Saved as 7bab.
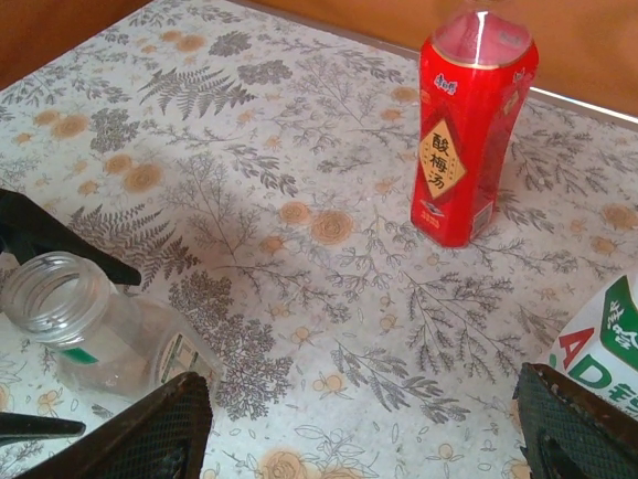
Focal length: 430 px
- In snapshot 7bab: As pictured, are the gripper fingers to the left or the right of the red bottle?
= left
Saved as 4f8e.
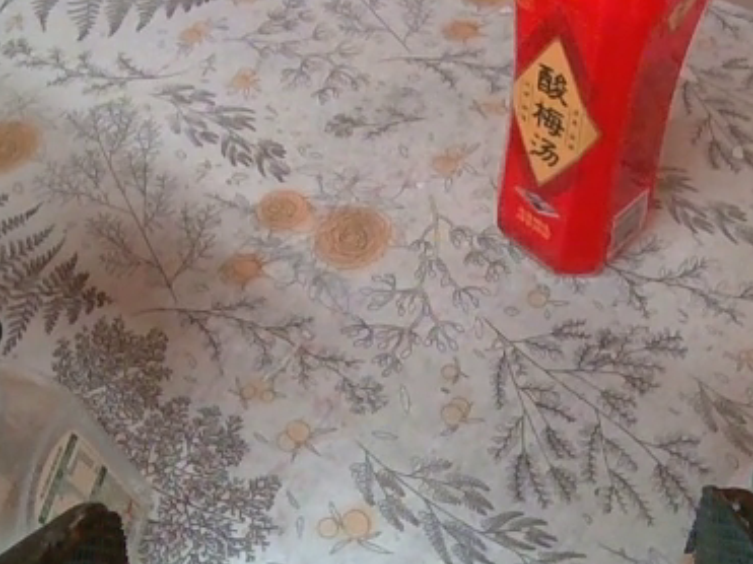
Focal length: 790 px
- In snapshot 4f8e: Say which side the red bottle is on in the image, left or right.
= right
